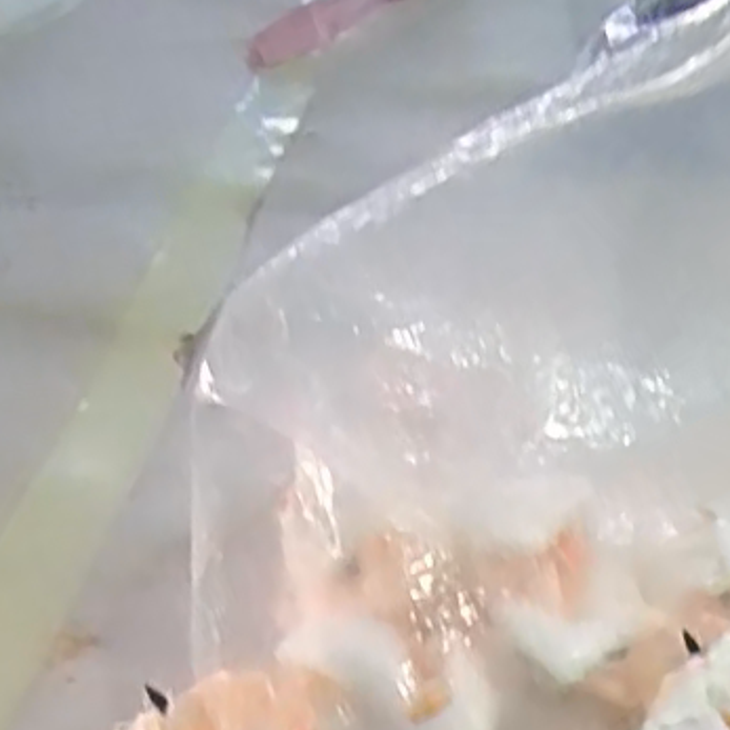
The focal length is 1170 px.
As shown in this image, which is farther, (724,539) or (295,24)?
(295,24)

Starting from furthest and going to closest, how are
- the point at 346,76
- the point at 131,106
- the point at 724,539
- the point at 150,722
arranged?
the point at 131,106 > the point at 346,76 > the point at 724,539 > the point at 150,722

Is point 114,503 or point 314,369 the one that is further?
point 114,503

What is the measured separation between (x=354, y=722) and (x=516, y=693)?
6.3 cm

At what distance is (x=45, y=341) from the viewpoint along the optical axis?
1.907 ft

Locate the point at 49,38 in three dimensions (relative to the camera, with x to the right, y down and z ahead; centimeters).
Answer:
(-21.2, -22.1, 81.6)

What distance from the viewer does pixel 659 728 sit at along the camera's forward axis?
1.044ft

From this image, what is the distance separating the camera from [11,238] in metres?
0.670

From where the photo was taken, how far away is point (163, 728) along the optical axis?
31.7 centimetres

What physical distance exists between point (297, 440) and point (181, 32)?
22.45 inches

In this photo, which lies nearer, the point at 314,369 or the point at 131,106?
the point at 314,369

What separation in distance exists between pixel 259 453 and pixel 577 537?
9.7cm

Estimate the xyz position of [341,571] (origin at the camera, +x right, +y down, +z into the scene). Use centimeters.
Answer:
(-0.6, 5.9, 33.7)

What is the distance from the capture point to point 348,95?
723 mm

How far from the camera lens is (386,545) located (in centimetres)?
32.9

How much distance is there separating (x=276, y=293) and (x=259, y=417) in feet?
0.116

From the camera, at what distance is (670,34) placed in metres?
0.359

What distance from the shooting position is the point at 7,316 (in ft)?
1.917

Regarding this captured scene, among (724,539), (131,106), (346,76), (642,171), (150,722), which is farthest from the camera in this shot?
(131,106)

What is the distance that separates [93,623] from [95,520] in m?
0.046

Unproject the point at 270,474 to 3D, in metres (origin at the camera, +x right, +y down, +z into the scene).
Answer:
(-0.026, 0.031, 0.331)

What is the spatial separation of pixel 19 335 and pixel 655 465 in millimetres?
338

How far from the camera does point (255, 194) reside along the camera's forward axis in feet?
2.098
